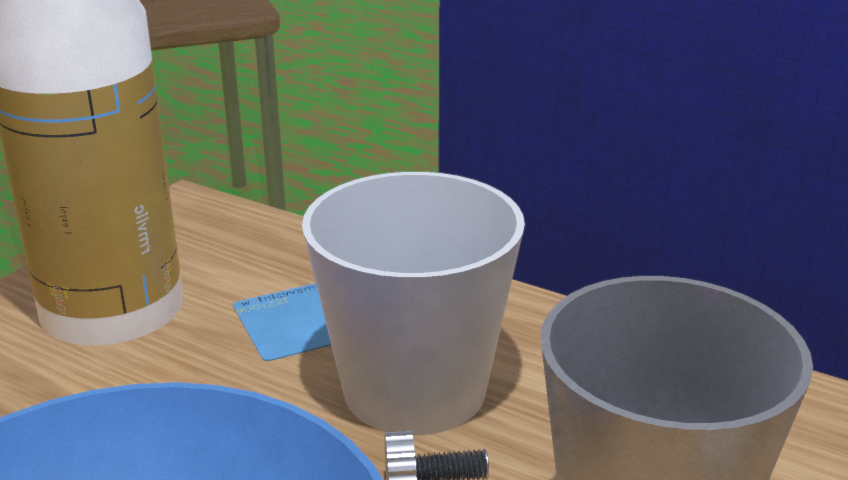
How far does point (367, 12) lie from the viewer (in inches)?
123.66

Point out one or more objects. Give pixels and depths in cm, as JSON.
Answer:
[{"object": "cup", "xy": [413, 321], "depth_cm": 40.7}]

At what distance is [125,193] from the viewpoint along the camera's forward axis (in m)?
0.47

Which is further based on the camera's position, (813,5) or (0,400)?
(813,5)

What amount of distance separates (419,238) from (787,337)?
175 millimetres

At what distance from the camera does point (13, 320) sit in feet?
1.71

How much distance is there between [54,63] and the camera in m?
0.44

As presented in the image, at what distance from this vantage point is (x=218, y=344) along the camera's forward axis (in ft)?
1.65

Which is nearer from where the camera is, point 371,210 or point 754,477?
point 754,477

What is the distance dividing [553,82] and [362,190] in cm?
43.9

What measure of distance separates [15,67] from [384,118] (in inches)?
79.84

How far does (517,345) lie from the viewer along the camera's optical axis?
0.50 metres

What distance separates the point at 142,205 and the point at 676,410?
0.25 m

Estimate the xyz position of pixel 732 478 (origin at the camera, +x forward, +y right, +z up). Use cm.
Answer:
(32.8, 9.4, -7.2)

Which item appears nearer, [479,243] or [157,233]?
[479,243]

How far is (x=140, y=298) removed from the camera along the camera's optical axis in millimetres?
500

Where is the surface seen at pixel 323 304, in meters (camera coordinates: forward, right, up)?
(0.432, -0.040, -0.026)

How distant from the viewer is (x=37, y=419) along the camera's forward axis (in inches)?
15.53
